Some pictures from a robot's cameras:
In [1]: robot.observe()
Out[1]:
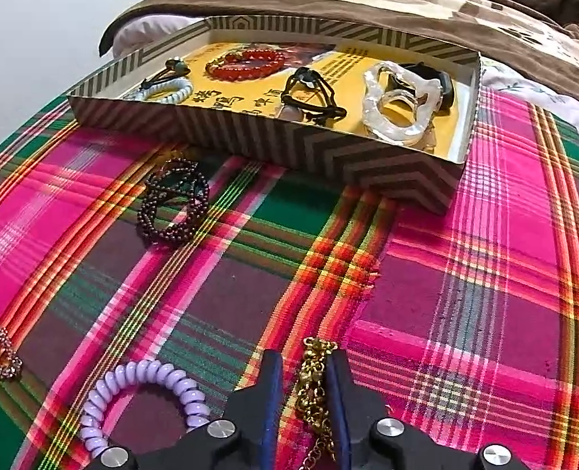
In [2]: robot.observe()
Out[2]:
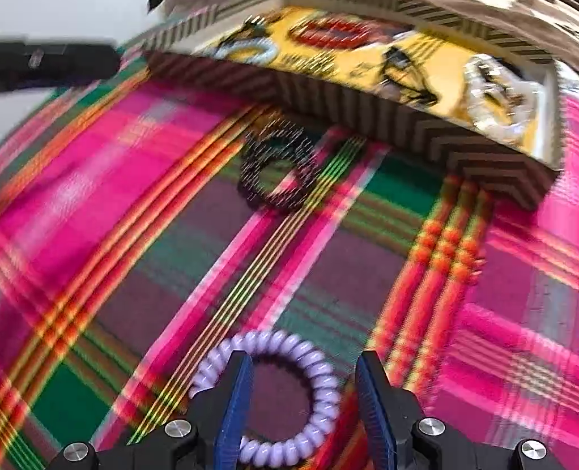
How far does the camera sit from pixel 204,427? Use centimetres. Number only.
7.5
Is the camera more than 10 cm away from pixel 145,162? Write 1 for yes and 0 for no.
1
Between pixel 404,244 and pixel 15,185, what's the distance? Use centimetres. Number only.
28.1
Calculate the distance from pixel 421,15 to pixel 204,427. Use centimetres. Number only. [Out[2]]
40.7
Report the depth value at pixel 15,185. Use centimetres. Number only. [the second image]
21.2
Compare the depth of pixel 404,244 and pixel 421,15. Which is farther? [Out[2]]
pixel 421,15
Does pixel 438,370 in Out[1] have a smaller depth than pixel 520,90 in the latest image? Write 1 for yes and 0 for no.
1
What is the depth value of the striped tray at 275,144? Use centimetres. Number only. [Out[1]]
19.3
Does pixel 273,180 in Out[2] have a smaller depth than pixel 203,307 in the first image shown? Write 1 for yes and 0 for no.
0
